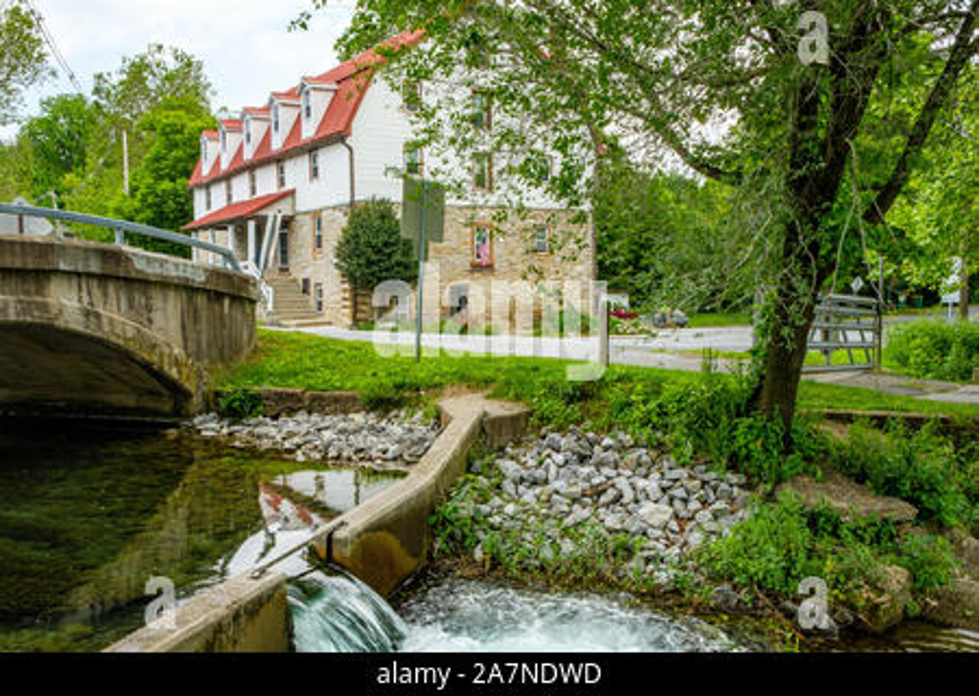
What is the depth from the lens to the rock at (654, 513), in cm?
631.1
